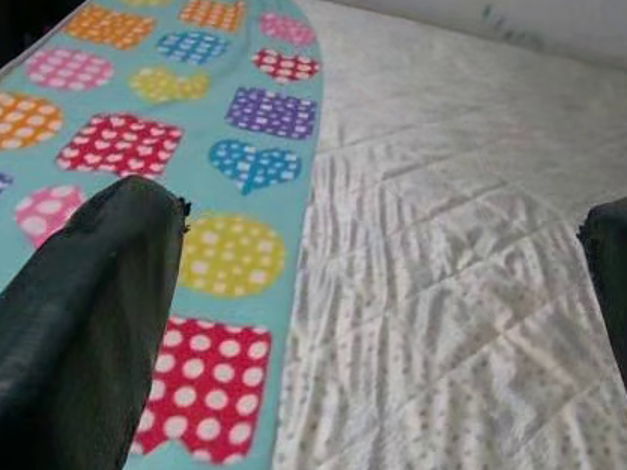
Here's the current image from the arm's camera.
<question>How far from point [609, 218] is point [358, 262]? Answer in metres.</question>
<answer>0.613 metres.</answer>
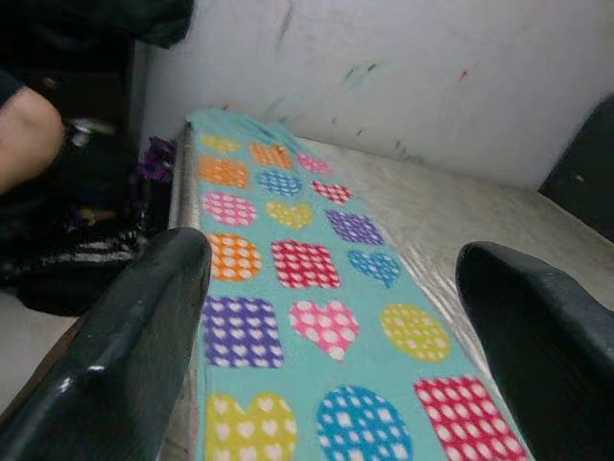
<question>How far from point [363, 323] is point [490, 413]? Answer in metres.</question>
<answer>0.231 metres.</answer>
